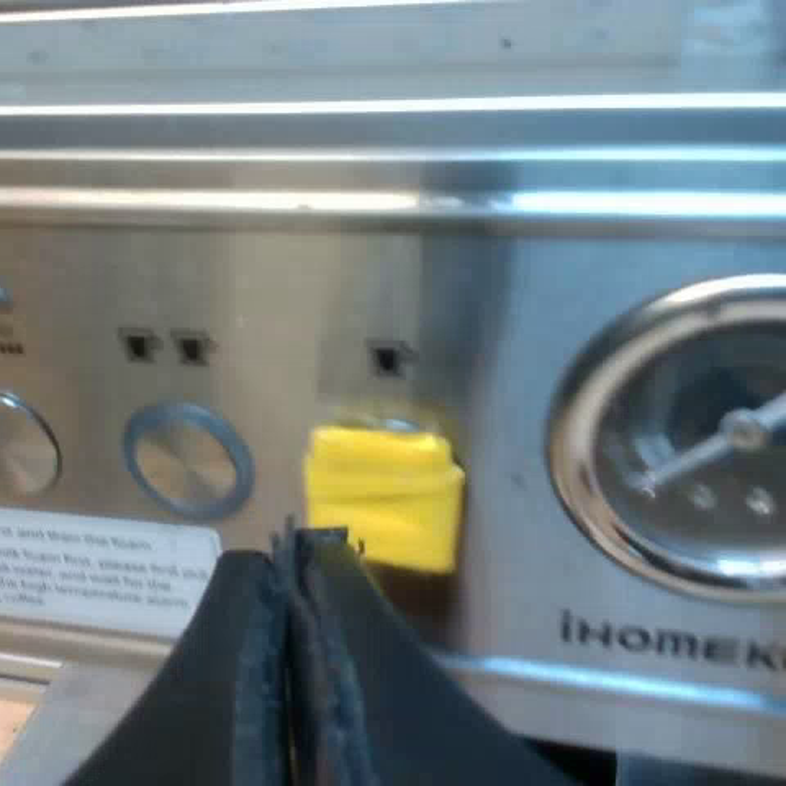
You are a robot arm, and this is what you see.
What depth would a depth sensor at the camera report for the yellow button, in cm? Leave out the unit.
13.4
width check, the yellow button vs 0.9 centimeters: is it wider
True or false?
True.
